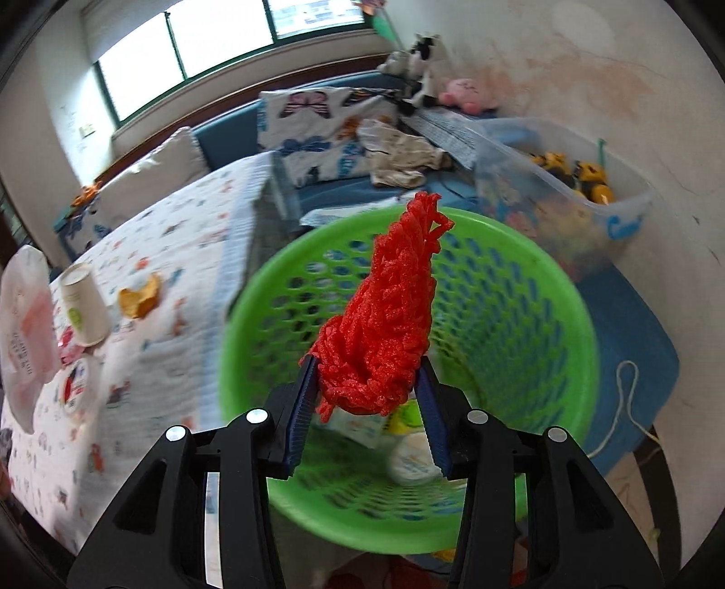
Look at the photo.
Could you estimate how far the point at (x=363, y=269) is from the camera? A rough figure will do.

I'd say 28 cm.

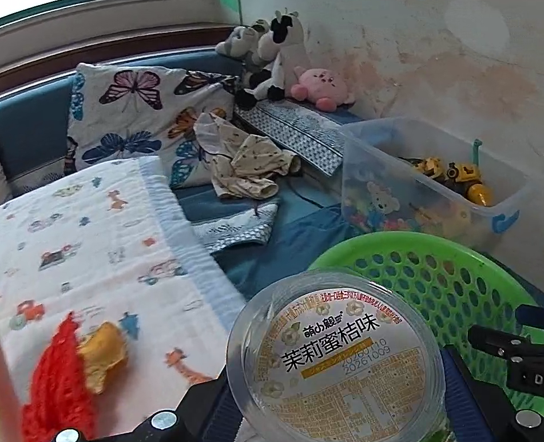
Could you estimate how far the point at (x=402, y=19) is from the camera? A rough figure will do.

I'd say 89 cm.

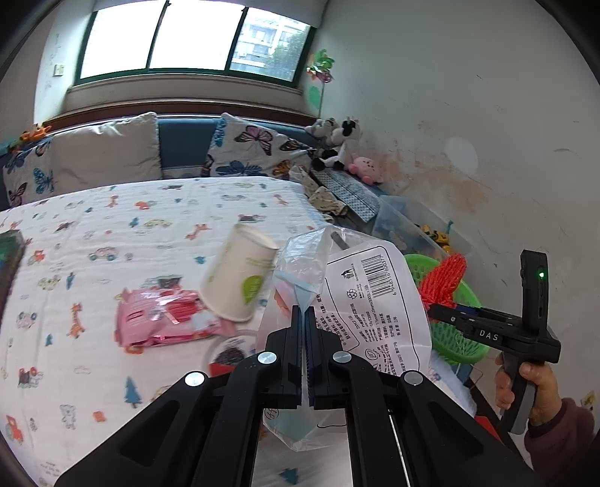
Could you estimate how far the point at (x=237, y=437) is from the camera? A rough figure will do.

I'd say 4 cm.

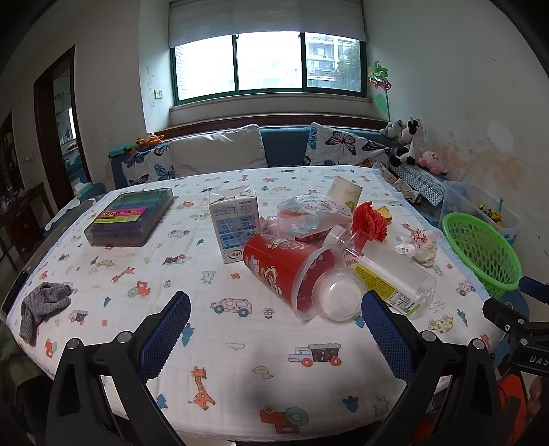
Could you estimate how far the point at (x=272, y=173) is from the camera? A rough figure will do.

I'd say 65 cm.

